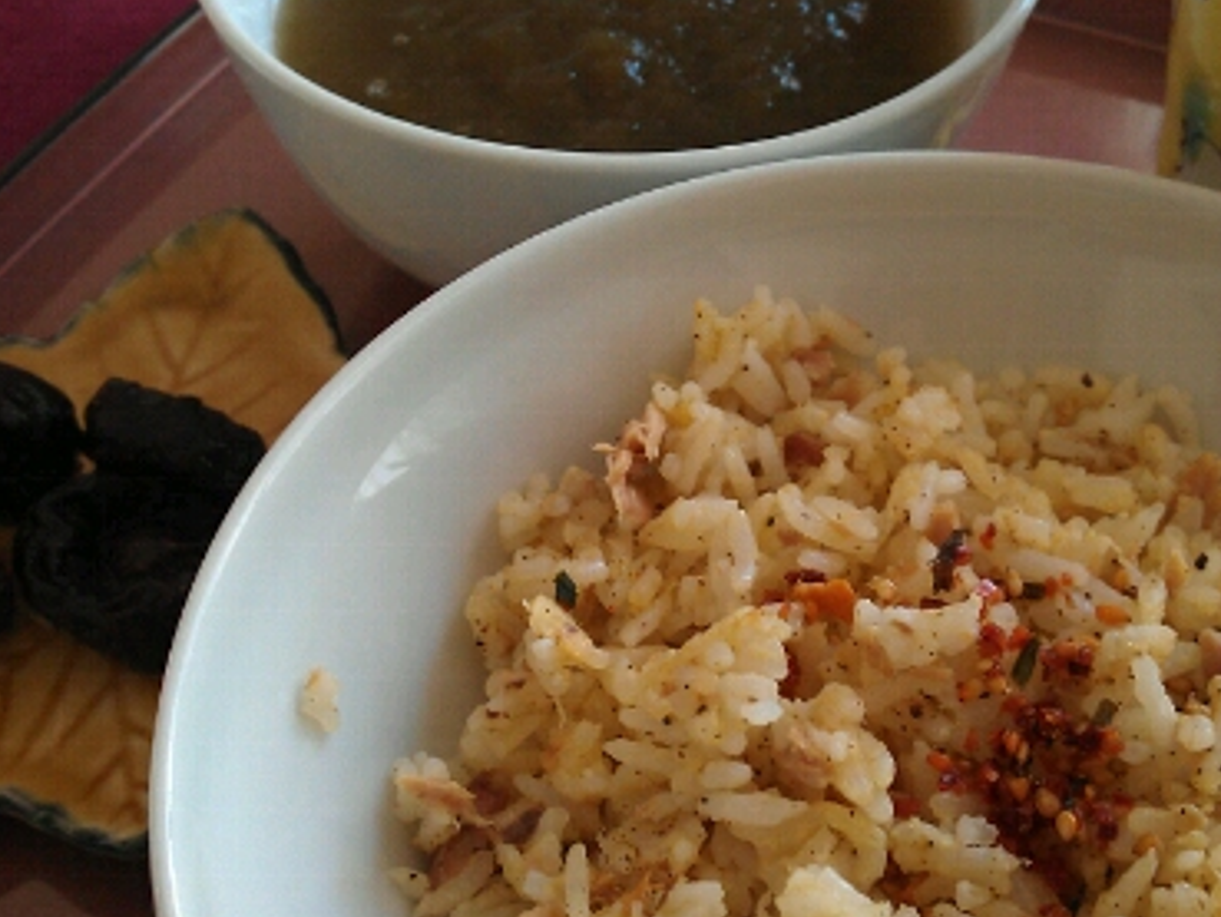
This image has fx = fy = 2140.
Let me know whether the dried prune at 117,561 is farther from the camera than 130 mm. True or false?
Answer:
True.
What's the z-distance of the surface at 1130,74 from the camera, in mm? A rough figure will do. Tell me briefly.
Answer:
Around 418 mm.
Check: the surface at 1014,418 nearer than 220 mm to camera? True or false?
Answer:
False.
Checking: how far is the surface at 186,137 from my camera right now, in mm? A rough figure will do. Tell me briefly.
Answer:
About 418 mm from the camera.
